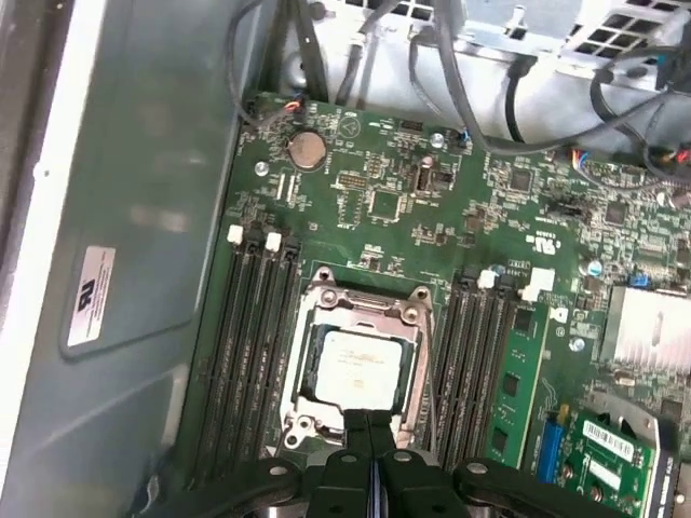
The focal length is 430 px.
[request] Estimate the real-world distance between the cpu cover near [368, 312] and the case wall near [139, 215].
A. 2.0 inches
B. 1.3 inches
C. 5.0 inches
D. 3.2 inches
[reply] C
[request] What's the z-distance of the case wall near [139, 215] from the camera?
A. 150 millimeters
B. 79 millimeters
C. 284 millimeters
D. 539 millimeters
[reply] A
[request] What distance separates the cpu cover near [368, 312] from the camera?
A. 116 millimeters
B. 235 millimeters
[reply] B
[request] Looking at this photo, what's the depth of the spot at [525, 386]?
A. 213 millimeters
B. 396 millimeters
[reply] A
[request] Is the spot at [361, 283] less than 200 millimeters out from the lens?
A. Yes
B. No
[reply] B
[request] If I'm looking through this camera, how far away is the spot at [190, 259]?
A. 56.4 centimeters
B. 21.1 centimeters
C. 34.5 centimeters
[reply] B
